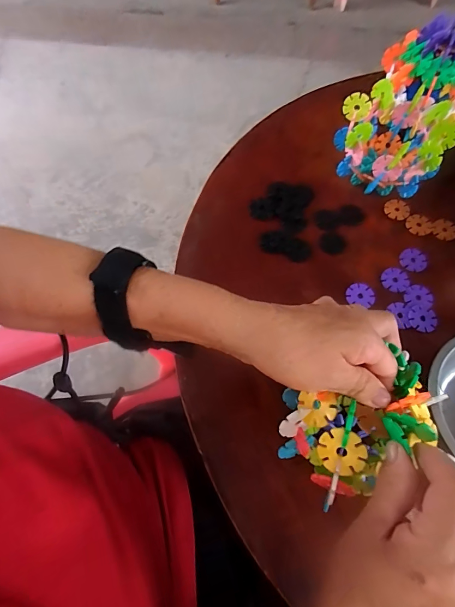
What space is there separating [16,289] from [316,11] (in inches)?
70.05

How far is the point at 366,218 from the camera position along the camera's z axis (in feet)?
1.427

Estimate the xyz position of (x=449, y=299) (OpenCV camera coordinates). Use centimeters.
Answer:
(25.3, -0.3, 38.0)

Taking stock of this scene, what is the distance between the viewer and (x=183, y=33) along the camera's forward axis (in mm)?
1525

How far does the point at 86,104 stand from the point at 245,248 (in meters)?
1.243

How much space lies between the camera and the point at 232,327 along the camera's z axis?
7.98 inches

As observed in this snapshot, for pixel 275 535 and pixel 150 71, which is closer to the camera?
pixel 275 535

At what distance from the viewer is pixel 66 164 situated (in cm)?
132.7

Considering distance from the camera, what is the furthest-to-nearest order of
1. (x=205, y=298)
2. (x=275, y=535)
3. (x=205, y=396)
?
(x=205, y=396) → (x=275, y=535) → (x=205, y=298)

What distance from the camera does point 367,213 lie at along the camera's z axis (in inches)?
17.25

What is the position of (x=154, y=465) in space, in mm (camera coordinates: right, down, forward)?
(-68, 154, 320)

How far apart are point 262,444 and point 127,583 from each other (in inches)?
6.17

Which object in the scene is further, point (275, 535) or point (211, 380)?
point (211, 380)

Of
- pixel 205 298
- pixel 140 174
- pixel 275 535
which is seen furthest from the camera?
pixel 140 174

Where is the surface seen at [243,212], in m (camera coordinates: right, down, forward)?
(0.022, -0.113, 0.437)

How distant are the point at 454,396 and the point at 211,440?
0.247 m

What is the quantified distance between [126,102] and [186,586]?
1.485 meters

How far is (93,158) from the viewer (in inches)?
51.22

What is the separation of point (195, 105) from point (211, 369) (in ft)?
4.077

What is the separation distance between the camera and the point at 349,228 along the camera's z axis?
42.8cm

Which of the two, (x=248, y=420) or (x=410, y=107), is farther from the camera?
(x=410, y=107)

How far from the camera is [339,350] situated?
20.4cm

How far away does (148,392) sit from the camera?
0.467m
